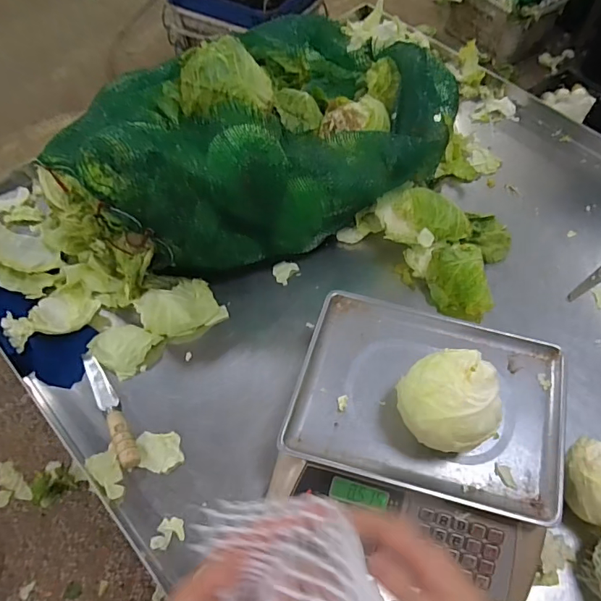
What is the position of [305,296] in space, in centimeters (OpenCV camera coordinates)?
(1.0, -0.4, 76.6)

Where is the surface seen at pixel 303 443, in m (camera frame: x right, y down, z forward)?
(0.004, 0.172, 0.519)

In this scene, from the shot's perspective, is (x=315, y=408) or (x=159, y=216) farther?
(x=159, y=216)

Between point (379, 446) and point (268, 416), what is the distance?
191 millimetres

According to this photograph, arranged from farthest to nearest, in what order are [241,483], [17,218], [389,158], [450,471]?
[17,218] → [389,158] → [241,483] → [450,471]

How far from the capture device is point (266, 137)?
0.68 meters

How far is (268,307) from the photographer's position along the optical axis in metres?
0.76

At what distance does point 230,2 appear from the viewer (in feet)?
6.01

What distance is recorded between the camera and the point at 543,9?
7.589ft

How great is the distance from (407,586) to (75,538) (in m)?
1.16

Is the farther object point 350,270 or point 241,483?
point 350,270

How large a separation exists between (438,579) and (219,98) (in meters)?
0.69

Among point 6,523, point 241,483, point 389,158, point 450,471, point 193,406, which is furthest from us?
point 6,523

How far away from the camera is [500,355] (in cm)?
57.4

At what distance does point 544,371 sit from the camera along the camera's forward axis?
0.55 m

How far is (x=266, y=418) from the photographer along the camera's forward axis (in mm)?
643

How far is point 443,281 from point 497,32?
229.6 cm

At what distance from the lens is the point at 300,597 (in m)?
0.26

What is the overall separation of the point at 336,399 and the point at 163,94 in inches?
23.65

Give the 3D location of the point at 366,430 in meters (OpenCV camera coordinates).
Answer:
(0.081, 0.161, 0.529)

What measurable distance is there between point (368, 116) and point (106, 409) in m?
0.64

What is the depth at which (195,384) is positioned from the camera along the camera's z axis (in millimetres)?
674

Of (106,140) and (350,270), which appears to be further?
(350,270)
